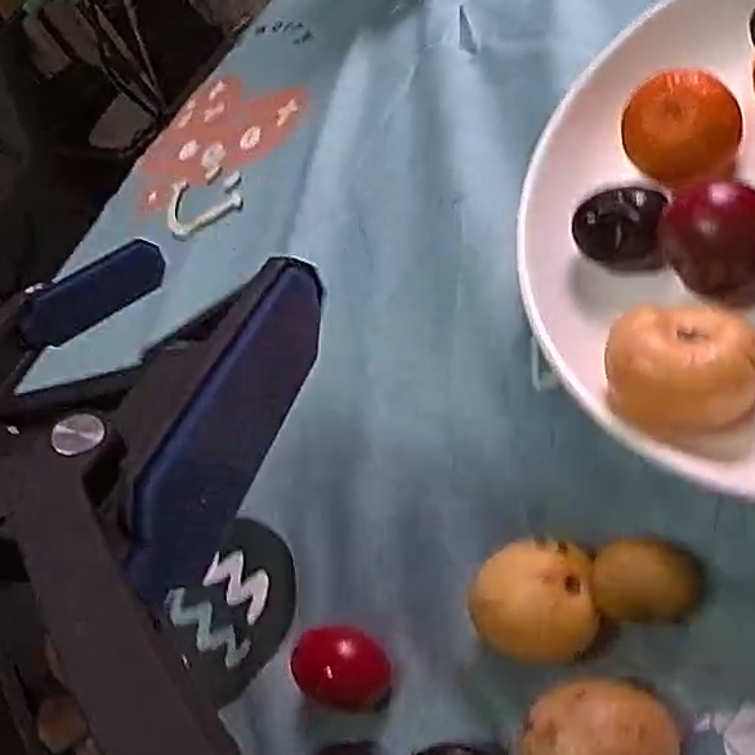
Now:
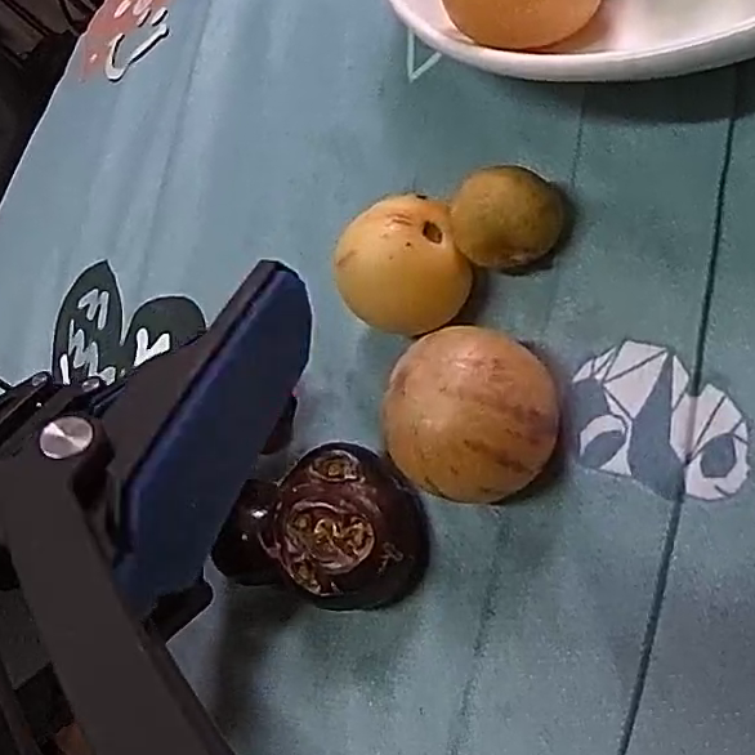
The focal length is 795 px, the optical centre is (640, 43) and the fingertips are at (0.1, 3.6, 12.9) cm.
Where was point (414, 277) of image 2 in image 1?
[556, 630]
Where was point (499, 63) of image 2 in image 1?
[659, 455]
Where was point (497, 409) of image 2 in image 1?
out of view
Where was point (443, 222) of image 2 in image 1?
[584, 576]
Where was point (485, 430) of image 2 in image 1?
out of view
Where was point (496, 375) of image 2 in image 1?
[641, 741]
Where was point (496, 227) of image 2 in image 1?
[636, 596]
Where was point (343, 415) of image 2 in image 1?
[455, 708]
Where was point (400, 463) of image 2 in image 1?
out of view
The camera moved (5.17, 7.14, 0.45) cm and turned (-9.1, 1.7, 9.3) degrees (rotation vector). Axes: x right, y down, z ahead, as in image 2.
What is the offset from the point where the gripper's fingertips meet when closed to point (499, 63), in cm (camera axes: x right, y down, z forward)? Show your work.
Same point in image 1: (659, 455)
Lens distortion: too large to triangulate
Depth by eye ≈ 19.8 cm
Right of the camera = (x - centre x) · depth / focal length = (499 - 640) · 19.8 / 795 = -3.5 cm
Down from the camera = (y - centre y) · depth / focal length = (63 - 43) · 19.8 / 795 = 0.5 cm
From the fingertips = (right, down, depth) - fingertips = (-3.5, 0.5, 19.8) - (0.1, 3.6, 12.9) = (-3.6, -3.1, 6.9) cm
If I closed now, would that point be between the fingertips? no
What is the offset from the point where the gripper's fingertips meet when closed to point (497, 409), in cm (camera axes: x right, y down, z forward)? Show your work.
Same point in image 1: out of view, so can't triangulate
Depth by eye ≈ 15.2 cm
Right of the camera ≈ -3.0 cm
Down from the camera ≈ 7.7 cm
From the fingertips = (right, down, depth) - fingertips = (-3.0, 7.7, 15.2) - (0.1, 3.6, 12.9) = (-3.1, 4.1, 2.3) cm
If I closed now, would that point be between the fingertips? no
